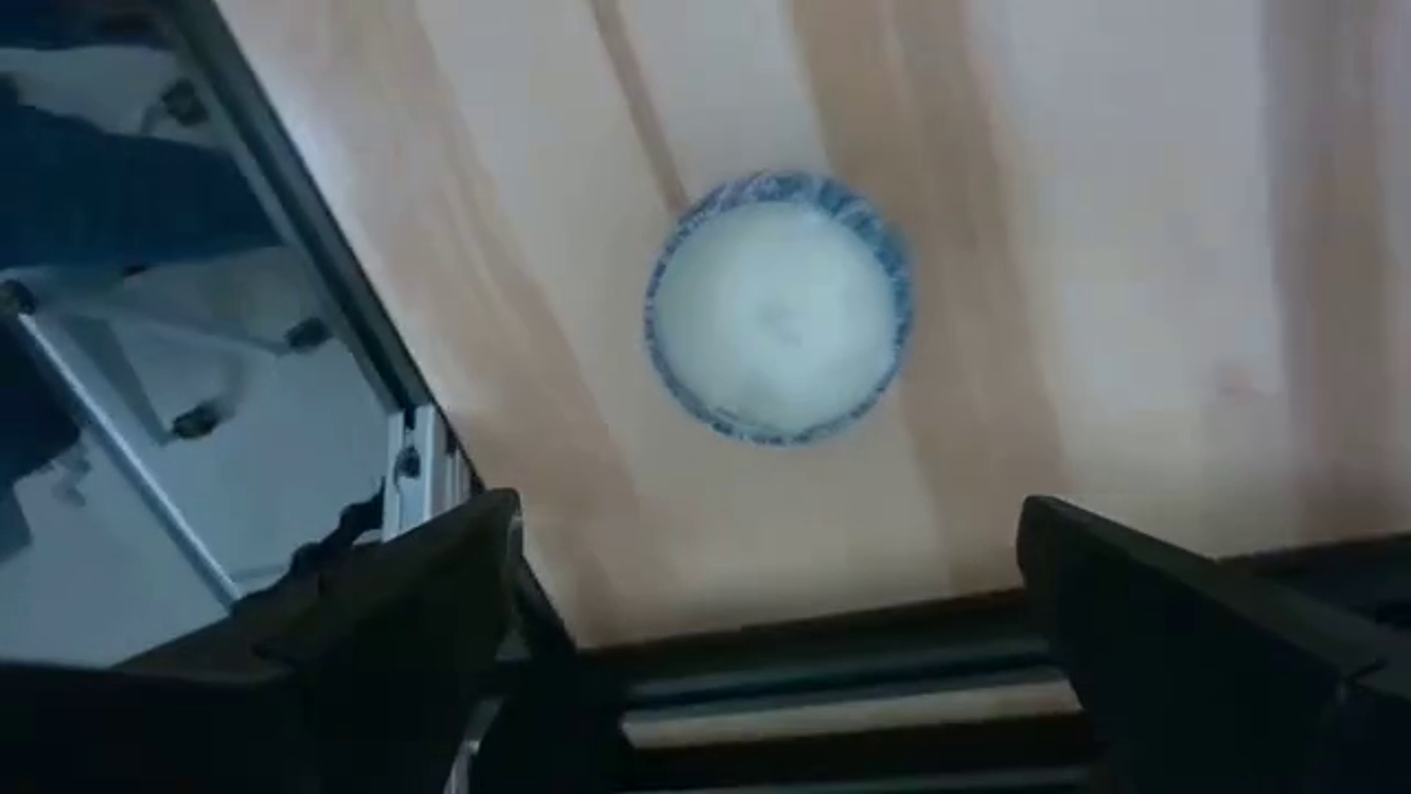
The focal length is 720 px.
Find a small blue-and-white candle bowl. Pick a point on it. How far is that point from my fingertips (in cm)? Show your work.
Where the fingertips would meet: at (774, 522), depth ≈ 10.9 cm
Small blue-and-white candle bowl: at (777, 303), depth ≈ 18.2 cm
Ahead = object depth - fingertip depth = 18.2 - 10.9 = 7.3 cm
Right of the fingertips ≈ 0.8 cm
Down from the fingertips ≈ -4.3 cm
Distance = sqrt(ahead^2 + right^2 + down^2) = sqrt(7.3^2 + 0.8^2 + (-4.3)^2) = 8.5 cm
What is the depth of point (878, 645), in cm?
22.5
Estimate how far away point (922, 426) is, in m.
0.192
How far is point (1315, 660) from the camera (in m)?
0.061
